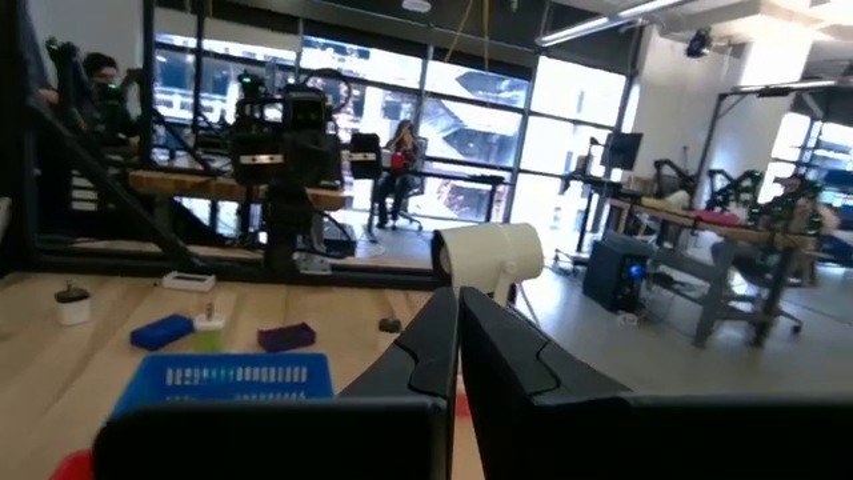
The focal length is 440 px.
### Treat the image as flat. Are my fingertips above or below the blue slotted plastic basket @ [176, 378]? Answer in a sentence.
The fingertips appear above the blue slotted plastic basket @ [176, 378] in the image.

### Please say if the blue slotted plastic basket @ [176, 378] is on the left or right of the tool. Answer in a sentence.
From the hand's current position, the blue slotted plastic basket @ [176, 378] is to the left.

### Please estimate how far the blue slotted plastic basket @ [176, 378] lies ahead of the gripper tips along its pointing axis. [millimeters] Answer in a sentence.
The fingertips would draw level with the blue slotted plastic basket @ [176, 378] after a forward move of 209 millimeters.

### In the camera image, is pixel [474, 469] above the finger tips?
No.

